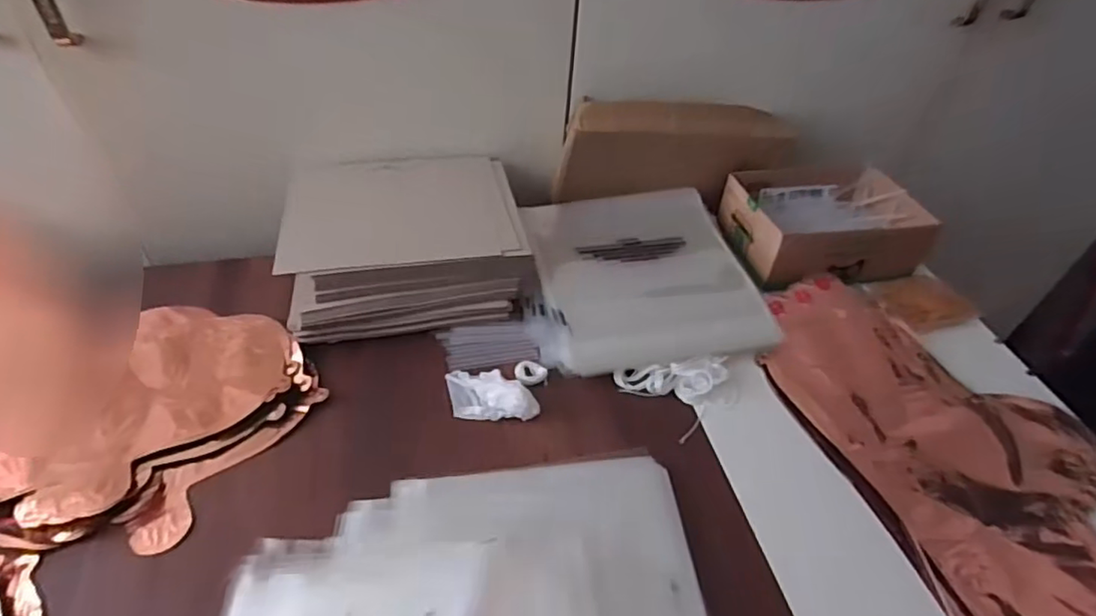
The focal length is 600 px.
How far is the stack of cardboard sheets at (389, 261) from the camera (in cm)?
59.3
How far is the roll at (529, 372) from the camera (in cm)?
52.7
